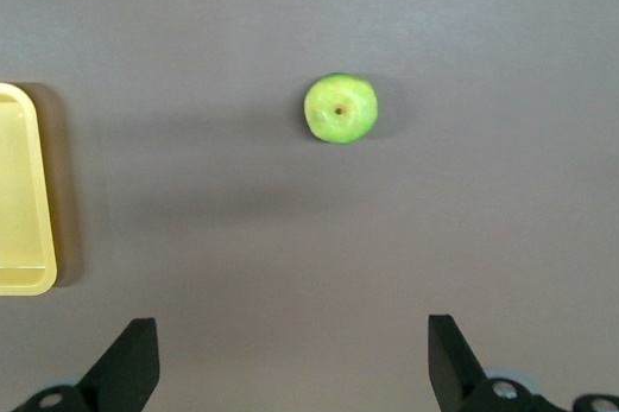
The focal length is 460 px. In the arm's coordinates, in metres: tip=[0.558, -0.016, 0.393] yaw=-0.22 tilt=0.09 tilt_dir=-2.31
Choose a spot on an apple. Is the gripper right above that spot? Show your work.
Apple: at (340, 101)
Where the gripper would land: (326, 143)
Offset right in the image ~ 0.018 m
Offset up in the image ~ 0.054 m
Image right, in the arm's axes = (cos(yaw), sin(yaw)) = (cos(-0.22), sin(-0.22)) = (0.976, -0.218)
Image up, in the arm's axes = (-sin(yaw), cos(yaw)) = (0.218, 0.976)
Move = offset right * image right + offset up * image up = 0.018 * (0.976, -0.218) + 0.054 * (0.218, 0.976) = (0.029, 0.049) m
New position = tip + move = (0.558, -0.016) + (0.029, 0.049) = (0.587, 0.033) m
Length of the move = sqrt(0.029**2 + 0.049**2) = 0.057 m
Lined up (within 0.02 m)? 0.057 >= 0.02, so no
